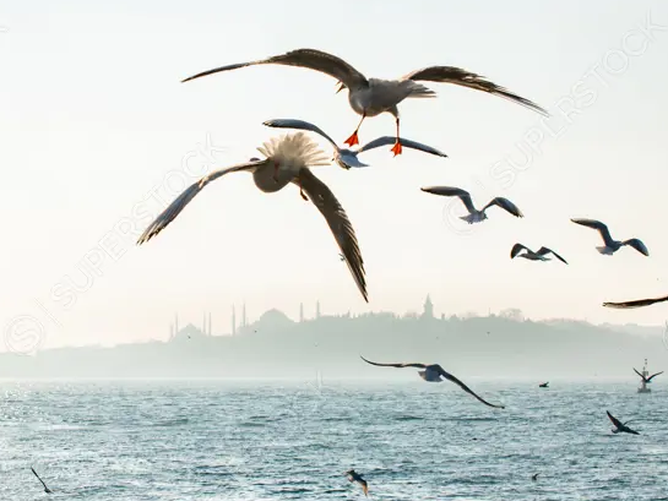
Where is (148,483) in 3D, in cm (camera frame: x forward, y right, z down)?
(6493, -1090, 1373)

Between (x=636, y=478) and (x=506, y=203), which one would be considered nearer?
(x=506, y=203)

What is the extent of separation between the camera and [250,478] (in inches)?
2688

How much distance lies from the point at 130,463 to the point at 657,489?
34430 mm

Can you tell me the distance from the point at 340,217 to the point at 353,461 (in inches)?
2869

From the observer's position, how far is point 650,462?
7921 centimetres

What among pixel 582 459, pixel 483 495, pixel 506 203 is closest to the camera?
pixel 506 203

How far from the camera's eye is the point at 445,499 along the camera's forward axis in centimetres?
5982

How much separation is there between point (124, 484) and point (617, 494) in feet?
90.1

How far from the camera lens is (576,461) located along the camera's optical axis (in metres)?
81.0

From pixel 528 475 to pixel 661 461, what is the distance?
14.3 m

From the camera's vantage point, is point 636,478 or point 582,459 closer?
point 636,478

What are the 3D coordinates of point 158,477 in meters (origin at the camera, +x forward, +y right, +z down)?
(68.09, -10.82, 14.01)

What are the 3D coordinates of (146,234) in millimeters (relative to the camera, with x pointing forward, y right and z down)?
(6932, -1183, -100)

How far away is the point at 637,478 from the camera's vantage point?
227 ft

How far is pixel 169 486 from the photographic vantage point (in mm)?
63255

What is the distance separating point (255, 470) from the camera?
72.5 m

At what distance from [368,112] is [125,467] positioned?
222ft

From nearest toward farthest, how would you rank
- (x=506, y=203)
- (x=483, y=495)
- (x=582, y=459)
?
(x=506, y=203)
(x=483, y=495)
(x=582, y=459)

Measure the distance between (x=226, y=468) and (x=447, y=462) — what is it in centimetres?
1604

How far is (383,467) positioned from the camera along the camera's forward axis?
76.4m

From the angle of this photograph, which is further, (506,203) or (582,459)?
(582,459)

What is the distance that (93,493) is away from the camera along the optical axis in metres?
60.5
